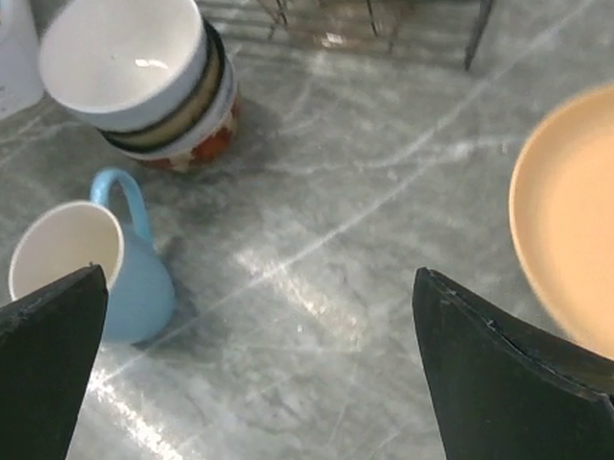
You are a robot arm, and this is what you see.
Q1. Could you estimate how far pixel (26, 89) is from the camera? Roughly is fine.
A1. around 52 centimetres

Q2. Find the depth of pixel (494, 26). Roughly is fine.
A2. around 46 centimetres

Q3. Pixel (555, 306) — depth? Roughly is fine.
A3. around 33 centimetres

